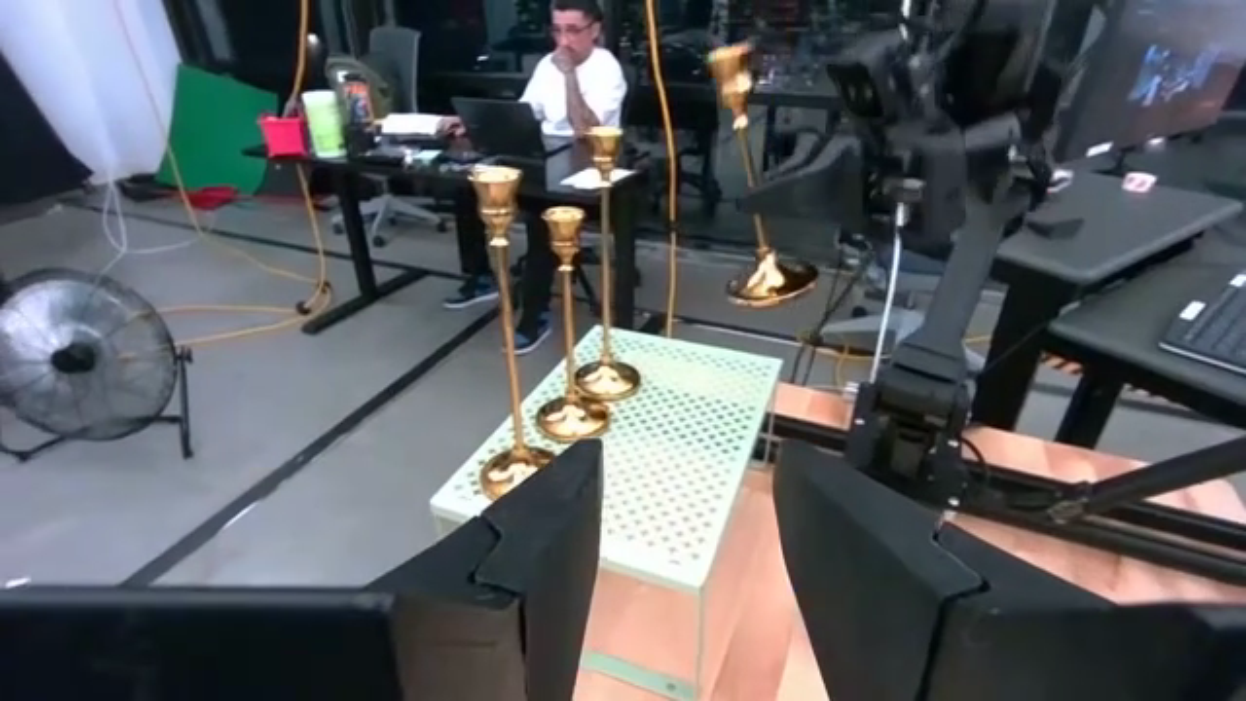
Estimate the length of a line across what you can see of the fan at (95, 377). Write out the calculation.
Physical span ≈ 52.6 cm
Edges: (94, 274), (96, 440)
Apparent span = √((96 − 94)² + (440 − 274)²) = 166 px
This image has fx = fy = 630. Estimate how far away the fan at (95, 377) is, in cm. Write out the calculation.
Depth = focal length × physical span / apparent span = 630 × 52.6 / 166 = 199.6 cm
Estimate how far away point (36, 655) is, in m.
0.04
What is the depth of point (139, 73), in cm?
456.2
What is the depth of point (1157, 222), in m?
1.04
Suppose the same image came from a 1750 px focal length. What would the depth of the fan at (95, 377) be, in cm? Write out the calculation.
Depth = focal length × physical span / apparent span = 1750 × 52.6 / 166 = 554.5 cm
